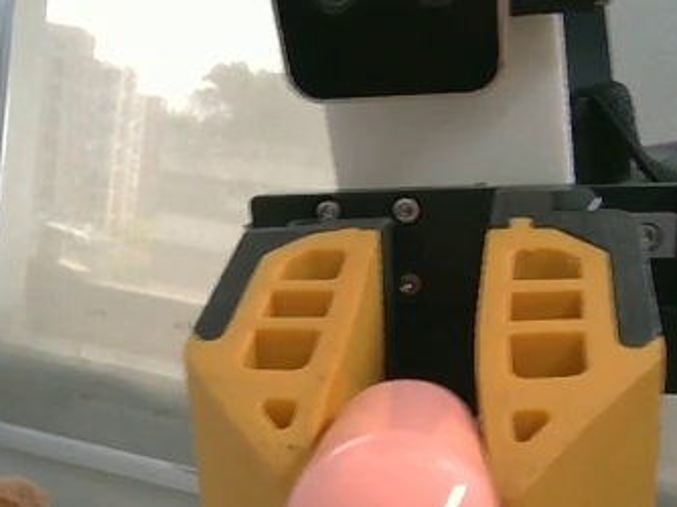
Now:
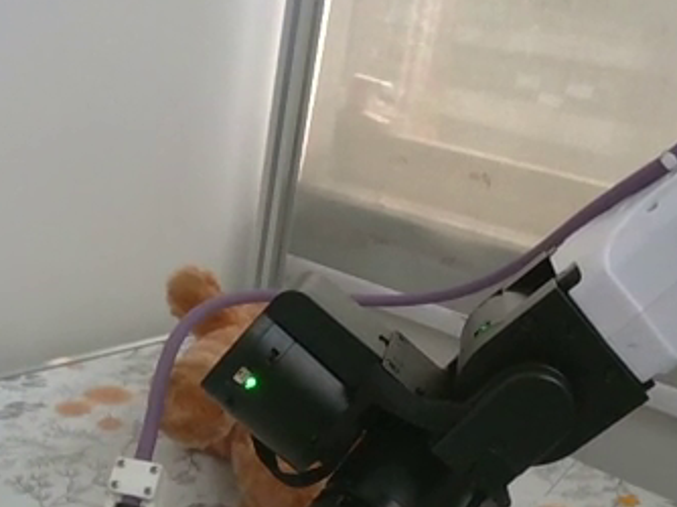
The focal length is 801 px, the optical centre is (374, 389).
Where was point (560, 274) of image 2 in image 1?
moved
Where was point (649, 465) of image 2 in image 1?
out of view
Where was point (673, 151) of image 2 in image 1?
moved
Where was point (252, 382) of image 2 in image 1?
moved
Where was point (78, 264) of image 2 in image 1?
out of view
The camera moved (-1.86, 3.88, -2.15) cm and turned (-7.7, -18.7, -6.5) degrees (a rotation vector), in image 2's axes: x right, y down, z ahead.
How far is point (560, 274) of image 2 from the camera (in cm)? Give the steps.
Match in image 1: it moved, so can't triangulate
Estimated depth ≈ 30.4 cm
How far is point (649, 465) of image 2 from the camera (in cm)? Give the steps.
Match in image 1: out of view, so can't triangulate
Estimated depth ≈ 83.7 cm
